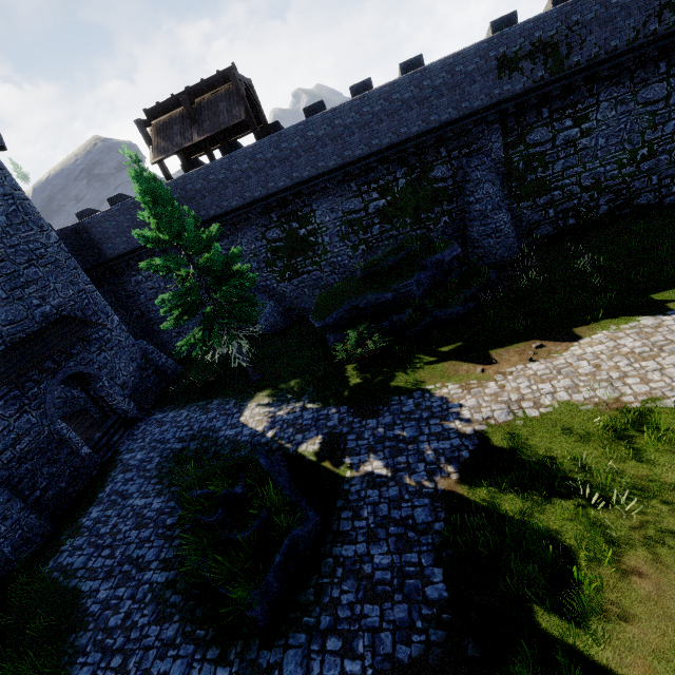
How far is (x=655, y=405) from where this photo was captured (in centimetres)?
866

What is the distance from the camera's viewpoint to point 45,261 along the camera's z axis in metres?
16.3

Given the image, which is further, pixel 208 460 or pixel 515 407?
pixel 208 460

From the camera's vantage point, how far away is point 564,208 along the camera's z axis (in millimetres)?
18750

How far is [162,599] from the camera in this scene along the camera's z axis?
882 cm

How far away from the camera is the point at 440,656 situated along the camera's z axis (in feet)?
19.3

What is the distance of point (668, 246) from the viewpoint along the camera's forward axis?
14.7 m

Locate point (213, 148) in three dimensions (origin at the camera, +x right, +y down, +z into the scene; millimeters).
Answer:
(-8055, -12306, 21938)

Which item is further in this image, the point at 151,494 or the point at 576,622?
the point at 151,494

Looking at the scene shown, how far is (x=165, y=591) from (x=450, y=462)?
843 cm

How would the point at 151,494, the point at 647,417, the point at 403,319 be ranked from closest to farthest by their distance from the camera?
the point at 647,417
the point at 151,494
the point at 403,319

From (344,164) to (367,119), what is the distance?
2293 millimetres

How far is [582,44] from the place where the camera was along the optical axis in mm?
14977

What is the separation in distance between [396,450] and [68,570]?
11121 mm

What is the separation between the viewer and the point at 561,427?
361 inches

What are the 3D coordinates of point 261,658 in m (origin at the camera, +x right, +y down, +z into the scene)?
(-1.51, 6.34, 6.66)

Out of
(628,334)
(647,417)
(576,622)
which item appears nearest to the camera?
(576,622)

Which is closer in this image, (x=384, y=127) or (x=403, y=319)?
(x=403, y=319)

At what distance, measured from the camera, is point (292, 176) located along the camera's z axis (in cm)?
1855

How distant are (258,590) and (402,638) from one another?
10.2 ft

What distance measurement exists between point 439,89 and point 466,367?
1345 cm

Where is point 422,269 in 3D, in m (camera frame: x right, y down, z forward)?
(4.09, -3.28, 16.27)

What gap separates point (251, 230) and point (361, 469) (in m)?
16.1
